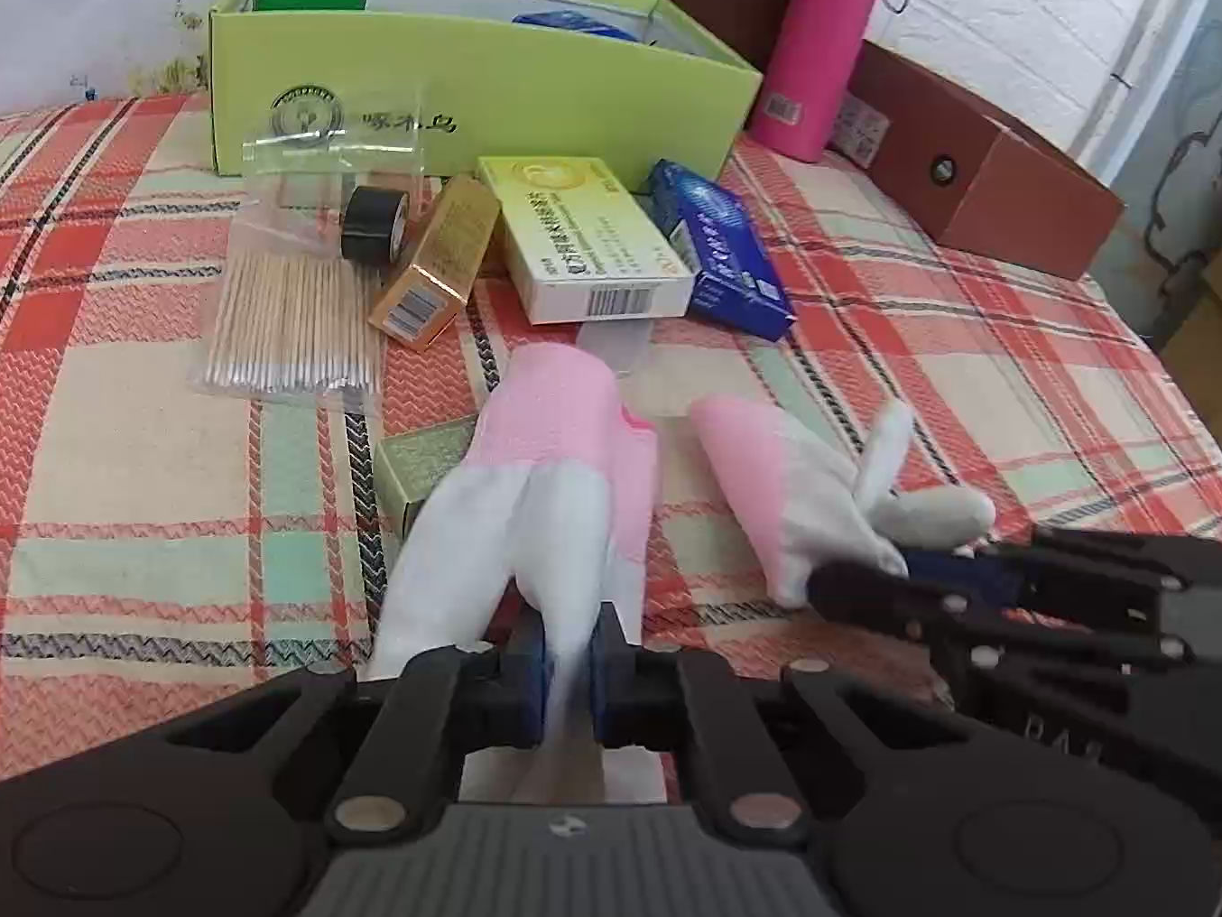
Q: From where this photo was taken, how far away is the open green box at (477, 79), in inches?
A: It's 11.1 inches away.
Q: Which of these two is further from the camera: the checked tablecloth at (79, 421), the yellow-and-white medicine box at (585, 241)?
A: That would be the yellow-and-white medicine box.
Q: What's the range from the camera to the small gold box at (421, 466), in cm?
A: Roughly 18.0 centimeters.
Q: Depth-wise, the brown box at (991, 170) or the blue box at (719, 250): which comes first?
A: The blue box.
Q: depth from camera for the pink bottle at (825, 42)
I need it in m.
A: About 0.406 meters.
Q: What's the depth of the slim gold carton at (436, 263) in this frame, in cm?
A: Looks like 22.1 centimeters.
